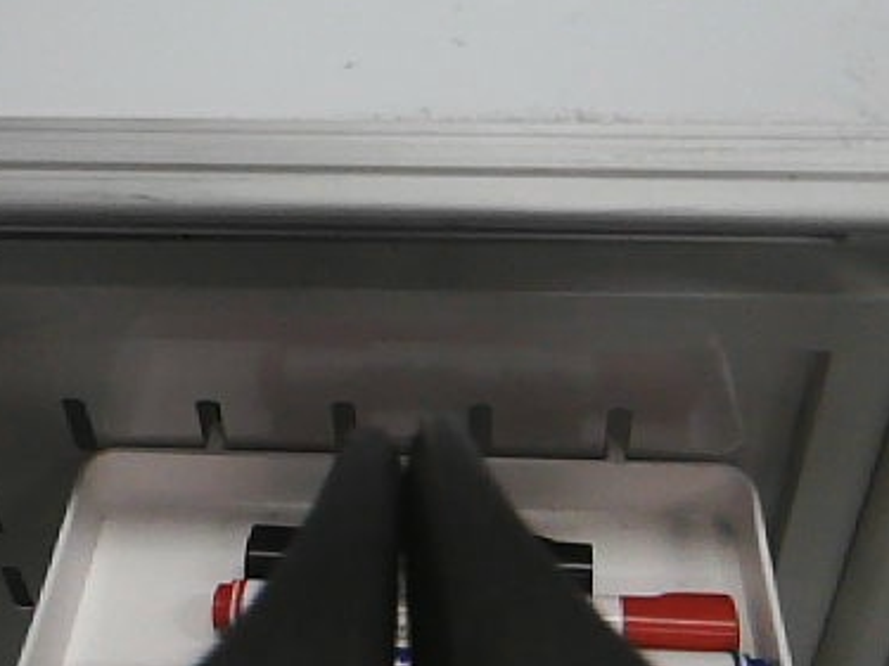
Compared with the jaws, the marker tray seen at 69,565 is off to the left.
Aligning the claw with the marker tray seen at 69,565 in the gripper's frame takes 9.4 cm to the left and 14.1 cm down.
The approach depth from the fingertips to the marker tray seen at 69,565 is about 17.4 cm.
